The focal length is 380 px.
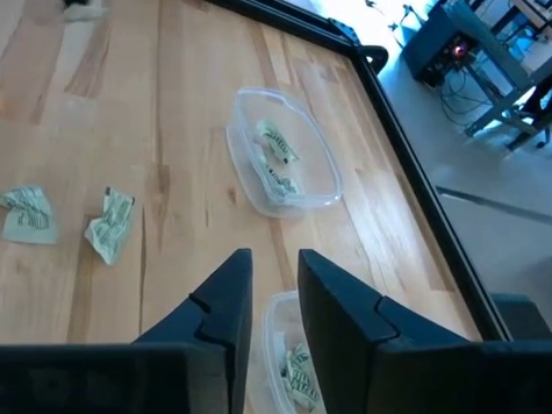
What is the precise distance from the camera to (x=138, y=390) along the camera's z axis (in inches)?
1.39

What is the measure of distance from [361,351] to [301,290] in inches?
1.43

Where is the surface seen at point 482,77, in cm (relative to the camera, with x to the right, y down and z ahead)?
(176.2, -111.0, 335.0)

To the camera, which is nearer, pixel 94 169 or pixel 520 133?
pixel 94 169

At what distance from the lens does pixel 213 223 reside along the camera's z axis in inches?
12.92

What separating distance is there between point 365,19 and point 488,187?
192.7 centimetres

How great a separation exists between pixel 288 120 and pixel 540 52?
3319 mm

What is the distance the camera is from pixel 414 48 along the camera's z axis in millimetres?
3533

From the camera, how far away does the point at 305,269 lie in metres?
0.097

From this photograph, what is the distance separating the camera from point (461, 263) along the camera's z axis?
0.454 m

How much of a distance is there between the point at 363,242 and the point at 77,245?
0.918ft

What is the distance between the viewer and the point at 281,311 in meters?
0.304

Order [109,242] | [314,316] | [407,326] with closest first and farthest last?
[407,326]
[314,316]
[109,242]

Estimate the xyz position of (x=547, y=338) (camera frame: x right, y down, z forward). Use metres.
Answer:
(1.378, 0.671, 2.024)

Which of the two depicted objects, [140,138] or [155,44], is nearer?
[140,138]

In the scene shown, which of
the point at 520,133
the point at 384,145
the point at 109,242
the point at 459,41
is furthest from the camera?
the point at 520,133

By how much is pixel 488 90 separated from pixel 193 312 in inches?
150.97

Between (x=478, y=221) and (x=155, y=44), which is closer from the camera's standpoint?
(x=155, y=44)

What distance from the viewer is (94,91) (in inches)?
13.68

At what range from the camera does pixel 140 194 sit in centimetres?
30.8

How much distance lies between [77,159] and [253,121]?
0.194 metres

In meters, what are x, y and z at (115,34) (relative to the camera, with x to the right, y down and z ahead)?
(-0.181, -0.195, 0.410)

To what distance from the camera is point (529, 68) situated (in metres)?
2.977
